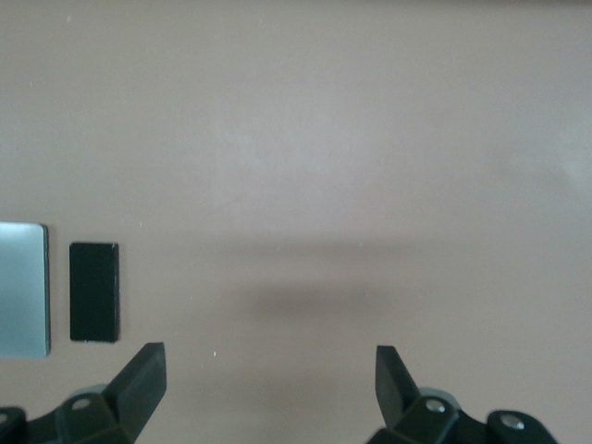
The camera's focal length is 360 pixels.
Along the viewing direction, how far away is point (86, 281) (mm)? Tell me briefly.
548 mm, roughly.
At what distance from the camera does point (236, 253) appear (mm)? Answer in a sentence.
I'd say 555 mm.
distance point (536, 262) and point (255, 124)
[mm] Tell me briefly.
487 mm or so.
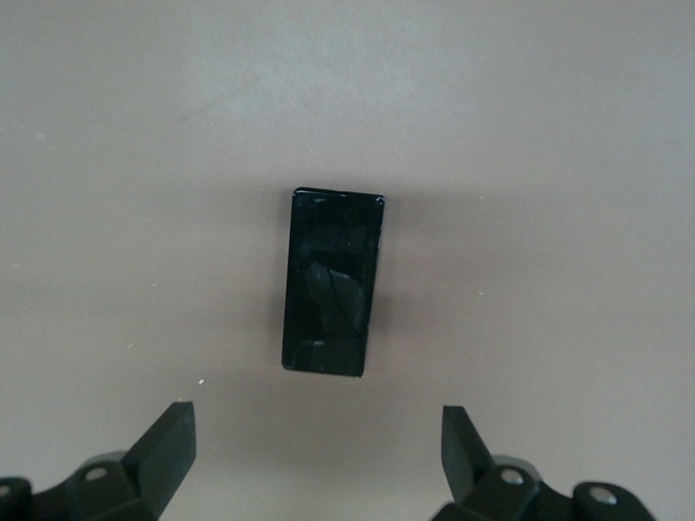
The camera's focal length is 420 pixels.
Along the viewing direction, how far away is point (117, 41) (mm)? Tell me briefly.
295 mm, roughly.
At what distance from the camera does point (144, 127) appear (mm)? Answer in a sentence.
I'd say 312 mm.
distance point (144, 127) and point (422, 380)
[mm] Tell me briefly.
307 mm or so.
